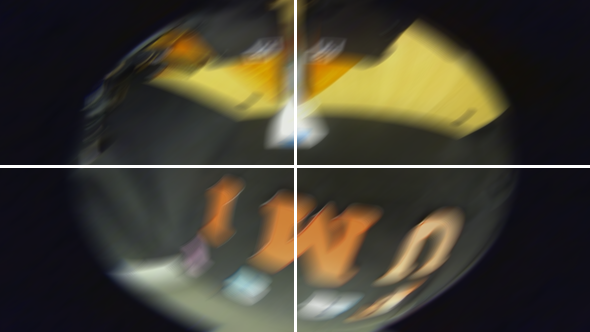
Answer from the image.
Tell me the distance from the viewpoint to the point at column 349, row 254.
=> The camera is 362 mm from the point at column 349, row 254.
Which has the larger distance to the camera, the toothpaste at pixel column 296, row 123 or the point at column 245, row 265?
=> The point at column 245, row 265 is more distant.
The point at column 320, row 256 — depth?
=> It's about 395 mm away.
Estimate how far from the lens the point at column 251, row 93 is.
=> Its depth is about 500 mm.
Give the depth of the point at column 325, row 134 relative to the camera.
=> 519 mm or so.
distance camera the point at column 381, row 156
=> Depth: 421 mm.
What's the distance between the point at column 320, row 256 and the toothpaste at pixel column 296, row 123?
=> About 484 mm apart.
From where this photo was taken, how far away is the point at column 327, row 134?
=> 517 mm or so.
